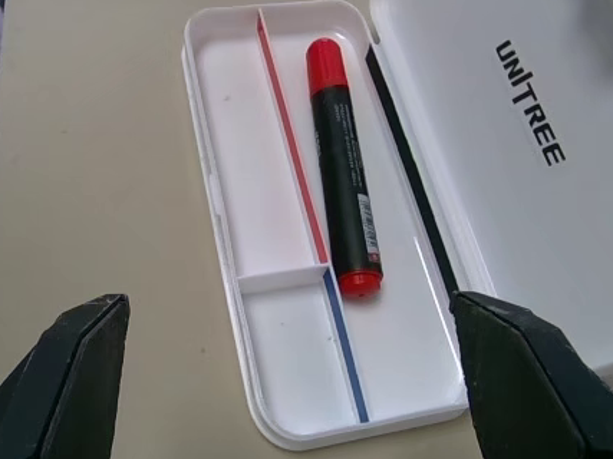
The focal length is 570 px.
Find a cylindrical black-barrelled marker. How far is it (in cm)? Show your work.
Pixel: (352, 233)
Edges: (321, 170), (362, 164)
Apparent span = √((362 − 321)² + (170 − 164)²) = 41 px
Physical span ≈ 1.7 cm
Depth = focal length × physical span ÷ apparent span = 570 × 1.7 ÷ 41 = 23.6 cm
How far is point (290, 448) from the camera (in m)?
0.20
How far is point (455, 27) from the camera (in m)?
0.23
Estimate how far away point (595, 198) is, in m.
0.18
